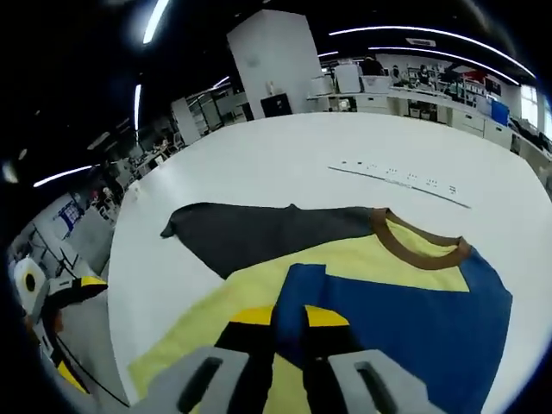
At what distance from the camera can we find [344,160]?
373 mm

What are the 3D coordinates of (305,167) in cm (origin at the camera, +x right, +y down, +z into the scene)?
(4.4, -11.9, 38.9)

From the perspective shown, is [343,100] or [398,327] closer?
[398,327]

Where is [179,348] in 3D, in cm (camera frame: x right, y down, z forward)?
(-12.5, 14.9, 14.9)

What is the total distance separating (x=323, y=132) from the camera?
0.57 metres

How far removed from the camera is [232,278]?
0.691ft

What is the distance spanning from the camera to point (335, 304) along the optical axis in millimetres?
155

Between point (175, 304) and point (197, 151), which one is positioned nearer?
point (175, 304)

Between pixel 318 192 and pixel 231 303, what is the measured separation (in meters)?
0.22

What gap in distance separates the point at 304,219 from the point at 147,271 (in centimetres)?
30.6

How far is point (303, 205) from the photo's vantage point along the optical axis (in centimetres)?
29.0

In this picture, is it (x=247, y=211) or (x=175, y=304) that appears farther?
(x=247, y=211)

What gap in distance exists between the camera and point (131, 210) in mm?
592

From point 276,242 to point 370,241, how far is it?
0.12 meters

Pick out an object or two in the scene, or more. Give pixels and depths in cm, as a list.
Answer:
- brown collar [418,246]: 17.1 cm
- white strip [401,182]: 27.1 cm

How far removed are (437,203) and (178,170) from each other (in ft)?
3.13

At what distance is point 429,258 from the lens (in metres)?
0.15

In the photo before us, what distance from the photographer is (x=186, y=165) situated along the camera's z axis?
77.2 cm
